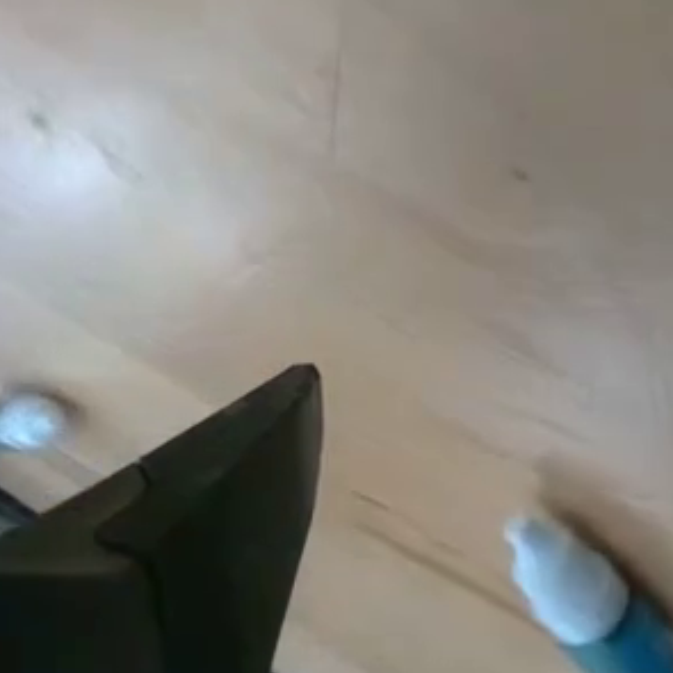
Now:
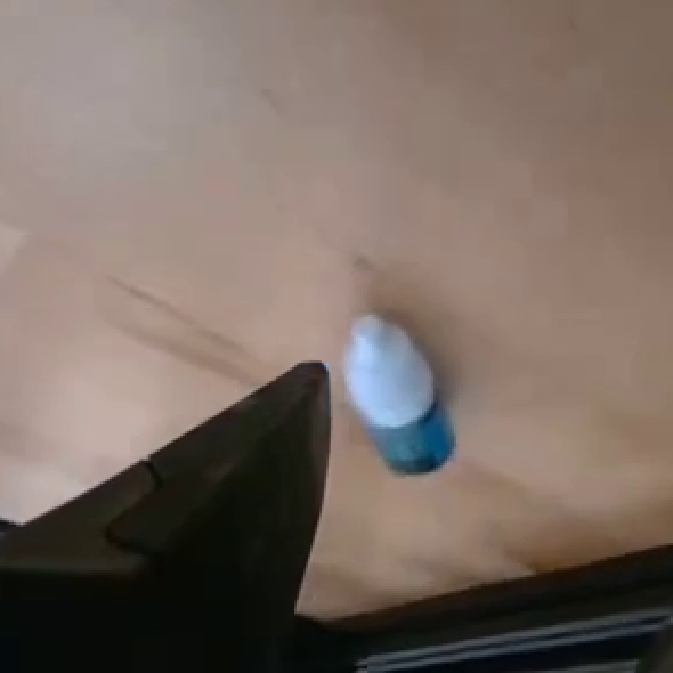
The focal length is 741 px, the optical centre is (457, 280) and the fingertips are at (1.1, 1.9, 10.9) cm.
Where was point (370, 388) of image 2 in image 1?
[539, 594]
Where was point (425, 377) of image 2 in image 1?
[606, 584]
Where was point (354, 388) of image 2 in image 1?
[528, 594]
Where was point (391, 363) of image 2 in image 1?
[549, 561]
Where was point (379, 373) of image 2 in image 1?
[539, 572]
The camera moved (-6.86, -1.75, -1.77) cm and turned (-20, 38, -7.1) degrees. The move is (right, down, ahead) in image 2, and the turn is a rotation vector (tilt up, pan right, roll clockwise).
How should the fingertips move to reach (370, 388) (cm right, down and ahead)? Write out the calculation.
In image 1: (539, 594)
Lens distortion: small
With the camera's turn undone = (539, 594) rotated by (20, -38, 7.1) degrees = (-18, 313)
Parallax in x = -18 - 370 = -388 px
Pixels from centre = -18 - 457 = -475 px
Depth = (focal length * move right - pixels from centre * move ahead) / parallax = (741 * (-6.86) - (-475) * (-1.77)) / (-388) = (-5083.26 - 840.75) / (-388) = -5924.01 / (-388) = 15.3 cm
Right of the camera = (x - centre x) * depth / focal length = (370 - 457) * 15.3 / 741 = -1.8 cm
Down from the camera = (y - centre y) * depth / focal length = (388 - 280) * 15.3 / 741 = 2.2 cm
From the fingertips = (right, down, depth) - fingertips = (-1.8, 2.2, 15.3) - (1.1, 1.9, 10.9) = (-2.9, 0.3, 4.4) cm
Between the fingers? no
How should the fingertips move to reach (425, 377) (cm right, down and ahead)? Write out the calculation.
In image 1: (606, 584)
Lens distortion: small
With the camera's turn undone = (606, 584) rotated by (20, -38, 7.1) degrees = (64, 302)
Parallax in x = 64 - 425 = -361 px
Pixels from centre = 64 - 457 = -393 px
Depth = (focal length * move right - pixels from centre * move ahead) / parallax = (741 * (-6.86) - (-393) * (-1.77)) / (-361) = (-5083.26 - 695.61) / (-361) = -5778.87 / (-361) = 16.0 cm
Right of the camera = (x - centre x) * depth / focal length = (425 - 457) * 16.0 / 741 = -0.7 cm
Down from the camera = (y - centre y) * depth / focal length = (377 - 280) * 16.0 / 741 = 2.1 cm
From the fingertips = (right, down, depth) - fingertips = (-0.7, 2.1, 16.0) - (1.1, 1.9, 10.9) = (-1.8, 0.2, 5.1) cm
Between the fingers? no
